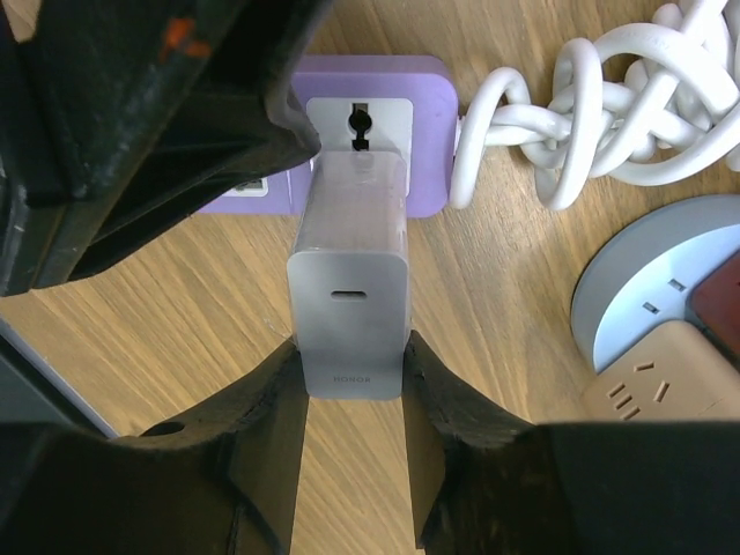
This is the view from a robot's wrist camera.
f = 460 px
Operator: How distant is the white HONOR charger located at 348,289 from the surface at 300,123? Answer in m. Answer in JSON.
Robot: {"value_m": 0.041}
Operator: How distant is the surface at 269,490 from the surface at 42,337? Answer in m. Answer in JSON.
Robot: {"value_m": 0.218}
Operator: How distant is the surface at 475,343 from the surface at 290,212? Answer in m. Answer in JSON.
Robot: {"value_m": 0.118}
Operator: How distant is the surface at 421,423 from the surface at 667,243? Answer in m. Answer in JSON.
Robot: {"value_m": 0.137}
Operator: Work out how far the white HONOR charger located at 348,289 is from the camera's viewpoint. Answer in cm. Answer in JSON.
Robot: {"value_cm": 10.9}
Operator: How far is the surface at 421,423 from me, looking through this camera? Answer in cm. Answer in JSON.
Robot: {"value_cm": 8.0}
